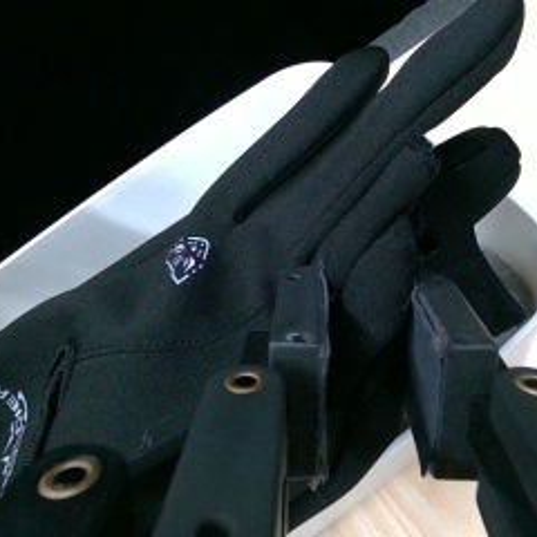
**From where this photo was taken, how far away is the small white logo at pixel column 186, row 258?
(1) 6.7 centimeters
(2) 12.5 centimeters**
(2) 12.5 centimeters

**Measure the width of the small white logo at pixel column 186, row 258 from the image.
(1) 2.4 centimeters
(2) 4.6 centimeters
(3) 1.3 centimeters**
(3) 1.3 centimeters

